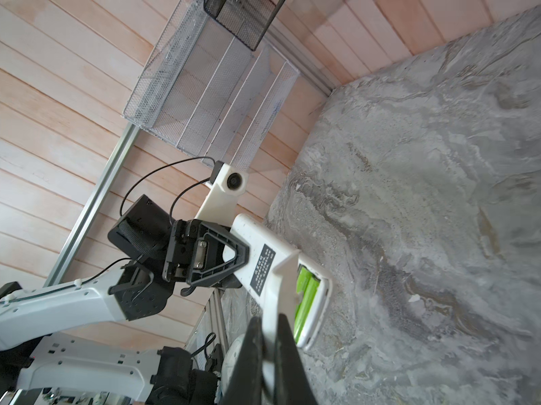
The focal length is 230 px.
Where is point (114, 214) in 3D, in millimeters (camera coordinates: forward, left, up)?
(638, 443, -31)

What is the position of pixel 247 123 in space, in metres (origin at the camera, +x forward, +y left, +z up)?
(0.653, 0.068, 0.214)

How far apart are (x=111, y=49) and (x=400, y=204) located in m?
0.735

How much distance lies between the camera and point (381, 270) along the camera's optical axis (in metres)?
0.306

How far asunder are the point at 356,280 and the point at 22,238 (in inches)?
31.83

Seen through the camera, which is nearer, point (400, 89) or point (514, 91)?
point (514, 91)

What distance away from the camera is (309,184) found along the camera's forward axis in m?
0.561

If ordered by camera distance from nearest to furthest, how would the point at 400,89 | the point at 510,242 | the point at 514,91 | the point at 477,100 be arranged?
the point at 510,242 < the point at 514,91 < the point at 477,100 < the point at 400,89

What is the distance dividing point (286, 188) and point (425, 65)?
397 millimetres

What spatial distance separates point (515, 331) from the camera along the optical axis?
18.7 centimetres

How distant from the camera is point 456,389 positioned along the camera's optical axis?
200 millimetres

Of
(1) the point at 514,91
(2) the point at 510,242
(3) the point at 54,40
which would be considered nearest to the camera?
(2) the point at 510,242

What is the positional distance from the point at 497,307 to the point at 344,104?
1.669 ft

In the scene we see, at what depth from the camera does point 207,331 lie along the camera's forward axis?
684mm

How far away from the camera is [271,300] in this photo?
0.267 feet

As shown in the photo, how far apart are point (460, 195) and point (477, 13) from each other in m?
0.296

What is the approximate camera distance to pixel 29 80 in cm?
52.8

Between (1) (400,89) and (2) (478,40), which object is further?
(1) (400,89)

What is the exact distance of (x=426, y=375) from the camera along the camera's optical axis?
0.220 meters

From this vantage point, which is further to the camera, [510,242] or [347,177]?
[347,177]

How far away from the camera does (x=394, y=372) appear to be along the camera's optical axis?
0.242 metres

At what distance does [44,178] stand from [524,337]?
2.895ft

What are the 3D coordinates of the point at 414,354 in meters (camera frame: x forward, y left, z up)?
(0.235, -0.146, -0.144)
